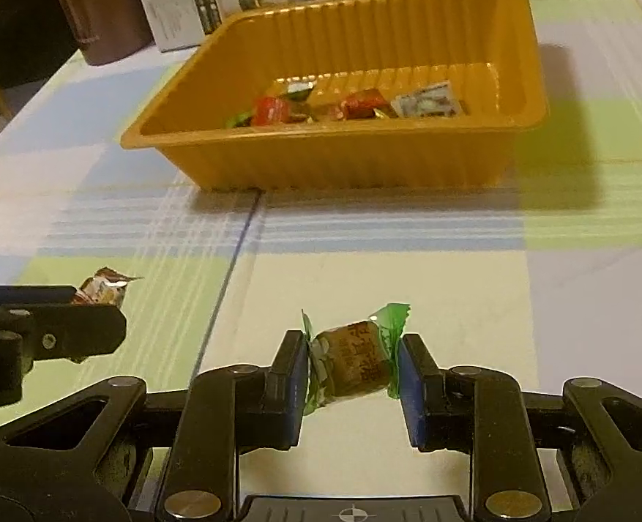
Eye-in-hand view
Input: Could you estimate how far the point at x=610, y=342 is from the camera (centimeters)? Roughly is fine.
Output: ~23 centimetres
Input: Quick one: depth of the point at x=534, y=329 (centimeters)? Roughly is fine.
Output: ~25 centimetres
Input: Please compute the straight-line distance between the point at x=364, y=113 and the point at x=610, y=342. Report lengths in centimeters. Roughly is fine.
Output: ~24 centimetres
Input: In this picture, how far from the camera is the point at x=594, y=455 (centimeters)? Roughly is fine.
Output: ~7 centimetres
Input: In this picture, how far from the camera is the point at x=532, y=317 (centimeters)? Roughly is fine.
Output: ~25 centimetres
